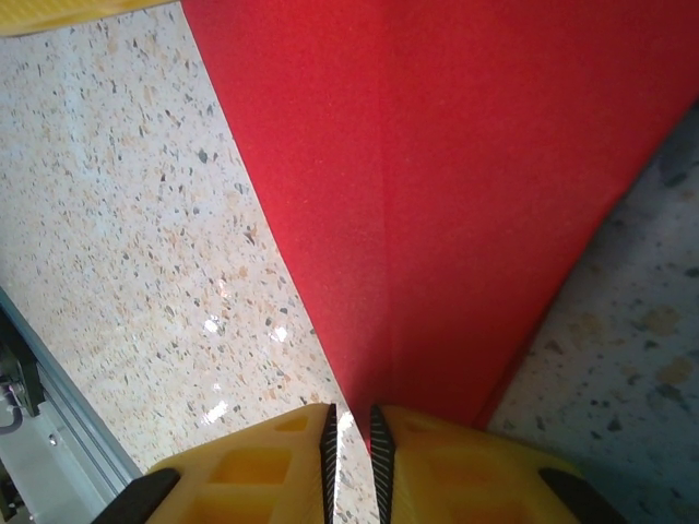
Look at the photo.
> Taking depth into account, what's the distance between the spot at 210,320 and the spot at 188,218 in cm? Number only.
3.1
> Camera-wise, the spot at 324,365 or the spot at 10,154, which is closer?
spot at 324,365
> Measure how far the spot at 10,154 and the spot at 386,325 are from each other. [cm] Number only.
23.2
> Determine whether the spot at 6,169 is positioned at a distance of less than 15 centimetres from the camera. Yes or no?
no
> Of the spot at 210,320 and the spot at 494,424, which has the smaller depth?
spot at 494,424
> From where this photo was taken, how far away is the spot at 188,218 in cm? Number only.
12.0
